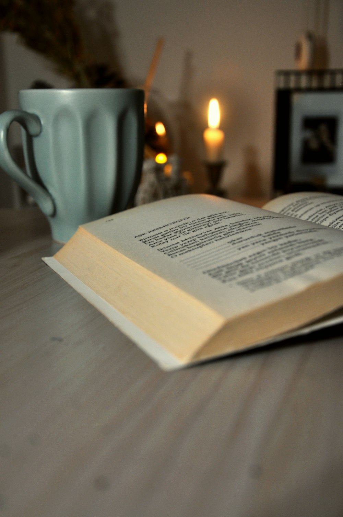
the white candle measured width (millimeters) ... 23
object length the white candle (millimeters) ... 72
